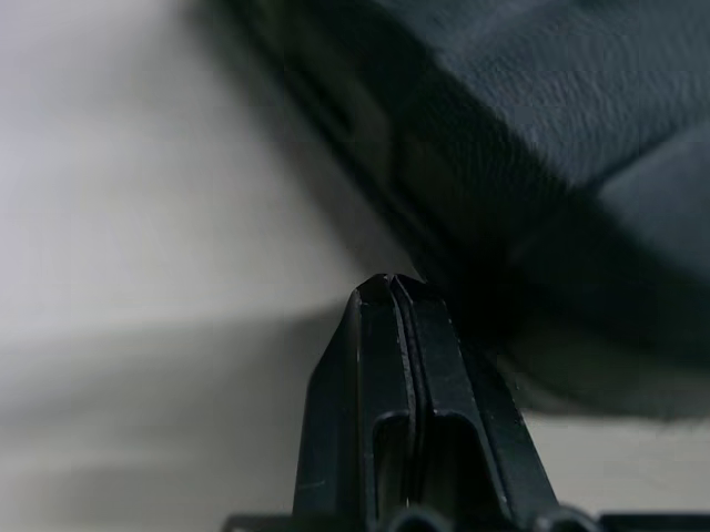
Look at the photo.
the spot at pixel column 276, row 143 vs the spot at pixel column 395, row 280 farther: spot at pixel column 276, row 143
sensor-to-spot at pixel column 384, row 227 distance (metres): 0.105
the spot at pixel column 368, row 375 to the spot at pixel column 395, row 280 straight line (metres): 0.024
farther-by the spot at pixel column 361, row 205 vs the spot at pixel column 530, row 375 (metres): 0.031
the spot at pixel column 368, row 375 observed depth (metres): 0.062
the spot at pixel column 215, row 329 observed depth (metres): 0.101
